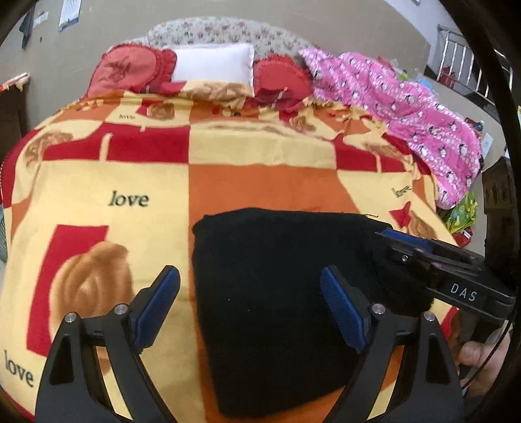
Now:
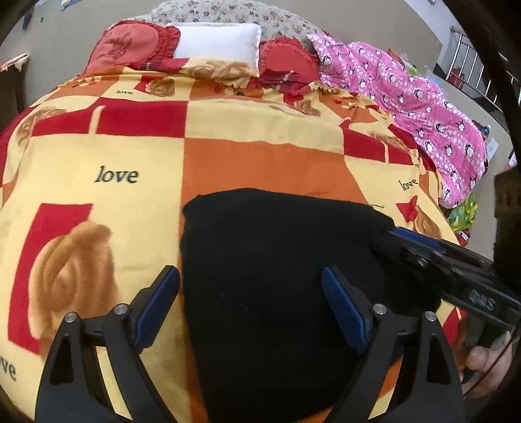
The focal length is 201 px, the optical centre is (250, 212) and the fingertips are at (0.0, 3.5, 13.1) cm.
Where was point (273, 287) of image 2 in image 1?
[272, 293]
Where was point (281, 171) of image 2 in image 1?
[278, 190]
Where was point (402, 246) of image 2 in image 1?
[388, 245]
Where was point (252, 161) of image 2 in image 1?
[251, 182]
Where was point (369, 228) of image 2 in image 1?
[363, 236]
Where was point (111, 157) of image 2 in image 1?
[122, 182]
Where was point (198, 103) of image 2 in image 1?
[198, 129]
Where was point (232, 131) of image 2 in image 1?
[231, 155]
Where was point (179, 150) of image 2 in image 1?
[184, 174]
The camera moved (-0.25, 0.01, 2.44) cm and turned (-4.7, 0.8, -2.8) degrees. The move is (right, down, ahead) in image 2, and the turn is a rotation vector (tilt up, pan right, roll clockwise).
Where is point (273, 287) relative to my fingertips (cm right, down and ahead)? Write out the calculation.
In image 1: (272, 293)
Lens distortion: too large to triangulate
Depth ≈ 10.9 cm
Right of the camera ≈ 1.3 cm
Down from the camera ≈ 4.3 cm
Offset = (right, down, depth) - fingertips = (1.3, 4.3, 10.9) - (0.0, 3.5, 13.1) = (1.3, 0.8, -2.2) cm
Between the fingers? yes
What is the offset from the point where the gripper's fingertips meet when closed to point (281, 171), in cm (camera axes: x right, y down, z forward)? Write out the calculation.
In image 1: (278, 190)
Lens distortion: small
Without the rotation = (278, 190) rotated by (4.7, -0.8, 2.8) degrees = (277, 175)
Parallax in x = 277 - 281 = -4 px, too small to triangulate
Depth ≈ 23.2 cm
Right of the camera = (x - centre x) * depth / focal length = (281 - 250) * 23.2 / 201 = 3.6 cm
Down from the camera = (y - centre y) * depth / focal length = (171 - 212) * 23.2 / 201 = -4.7 cm
Offset = (right, down, depth) - fingertips = (3.6, -4.7, 23.2) - (0.0, 3.5, 13.1) = (3.6, -8.2, 10.1) cm
Between the fingers? no
